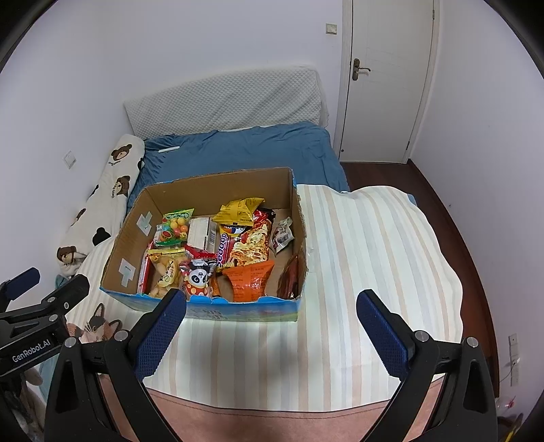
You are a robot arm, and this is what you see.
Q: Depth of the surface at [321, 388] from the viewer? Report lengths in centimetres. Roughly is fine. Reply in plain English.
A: It's roughly 22 cm from the lens.
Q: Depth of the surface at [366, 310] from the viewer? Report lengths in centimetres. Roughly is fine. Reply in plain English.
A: It's roughly 9 cm from the lens.
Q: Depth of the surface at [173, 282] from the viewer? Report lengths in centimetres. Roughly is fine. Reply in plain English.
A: It's roughly 32 cm from the lens.
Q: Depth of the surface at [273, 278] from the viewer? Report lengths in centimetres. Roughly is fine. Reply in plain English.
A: It's roughly 35 cm from the lens.
